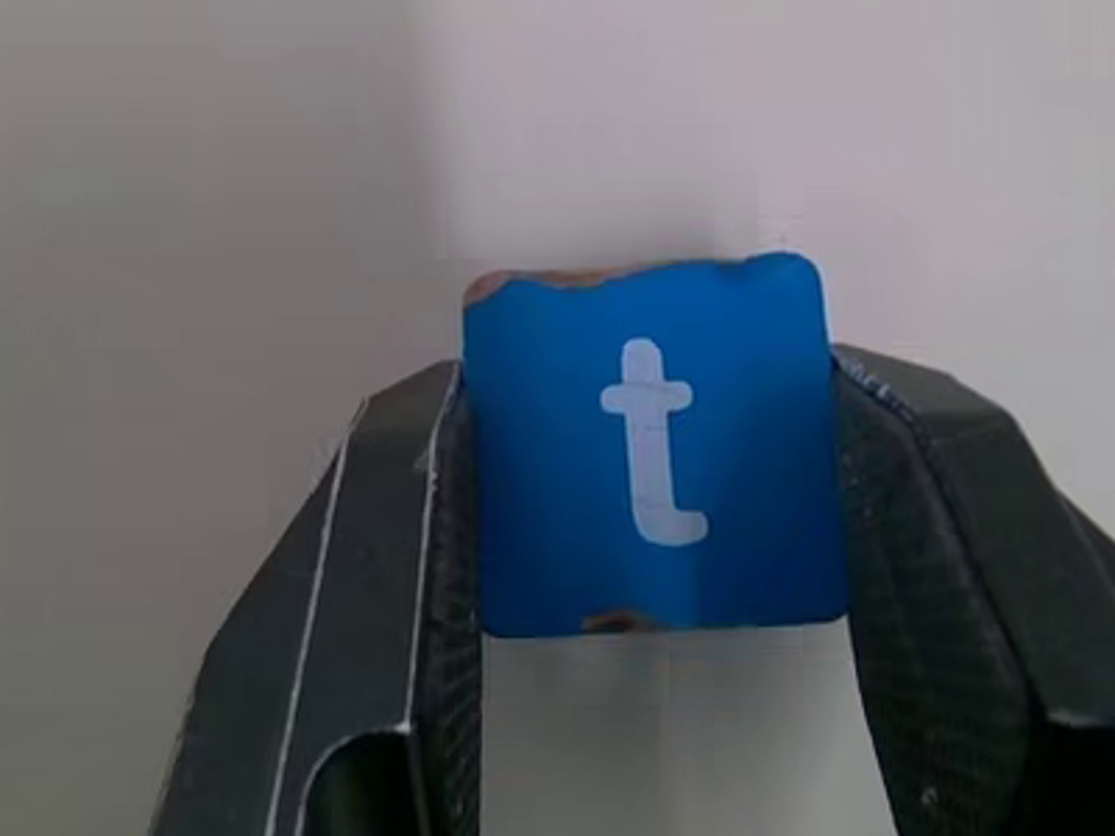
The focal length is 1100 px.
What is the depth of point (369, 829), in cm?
6.0
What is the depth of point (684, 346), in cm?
9.3
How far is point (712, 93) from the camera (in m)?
0.113
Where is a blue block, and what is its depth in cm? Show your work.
Pixel: (650, 402)
Edge pixels: (641, 271), (665, 625)
Size in the image = sqrt((665 - 641)^2 + (625 - 271)^2) = 355 px
Actual size: about 2.9 cm
Distance = focal length * actual size / size in the image = 1100 * 2.9 / 355 = 9.0 cm
